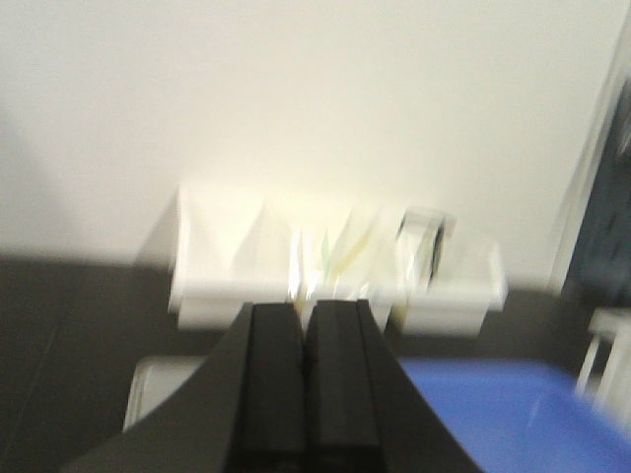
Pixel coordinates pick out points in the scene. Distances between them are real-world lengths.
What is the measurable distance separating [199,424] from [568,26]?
3.343ft

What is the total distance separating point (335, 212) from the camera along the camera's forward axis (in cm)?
84.9

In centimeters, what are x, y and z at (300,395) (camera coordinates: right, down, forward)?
(-0.1, 3.1, 8.4)

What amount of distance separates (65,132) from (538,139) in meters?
0.822

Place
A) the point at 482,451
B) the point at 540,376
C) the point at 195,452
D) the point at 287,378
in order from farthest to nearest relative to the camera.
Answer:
the point at 540,376 > the point at 482,451 > the point at 287,378 > the point at 195,452

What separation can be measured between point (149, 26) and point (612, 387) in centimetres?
74.0

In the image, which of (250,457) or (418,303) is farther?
(418,303)

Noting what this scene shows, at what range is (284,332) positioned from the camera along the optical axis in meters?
0.104

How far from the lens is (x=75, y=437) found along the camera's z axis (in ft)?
1.299

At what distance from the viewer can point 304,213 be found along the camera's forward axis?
831 millimetres

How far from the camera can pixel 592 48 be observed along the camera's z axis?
90.6 cm

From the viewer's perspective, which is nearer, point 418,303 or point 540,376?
point 540,376

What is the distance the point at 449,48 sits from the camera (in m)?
0.831

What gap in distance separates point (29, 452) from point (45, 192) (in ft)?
1.448

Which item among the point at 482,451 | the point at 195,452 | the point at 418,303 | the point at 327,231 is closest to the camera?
the point at 195,452

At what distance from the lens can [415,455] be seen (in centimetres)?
6.7

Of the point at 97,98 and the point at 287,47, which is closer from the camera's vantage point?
the point at 97,98

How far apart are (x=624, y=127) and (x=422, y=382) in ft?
2.253

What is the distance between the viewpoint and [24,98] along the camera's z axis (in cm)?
68.0

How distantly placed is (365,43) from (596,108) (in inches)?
19.61

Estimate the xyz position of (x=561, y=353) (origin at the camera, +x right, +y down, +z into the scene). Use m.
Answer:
(0.372, 0.198, 0.705)

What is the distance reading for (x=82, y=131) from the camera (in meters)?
0.711

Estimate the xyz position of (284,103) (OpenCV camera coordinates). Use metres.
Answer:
(-0.031, -0.180, 0.781)
